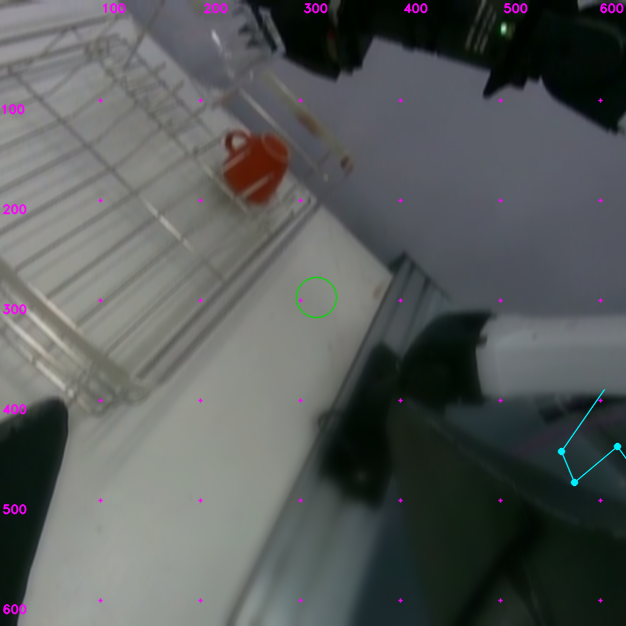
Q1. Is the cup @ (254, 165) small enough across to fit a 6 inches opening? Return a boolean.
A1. true

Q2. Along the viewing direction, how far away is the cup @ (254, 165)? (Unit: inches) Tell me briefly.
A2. About 22.9 inches.

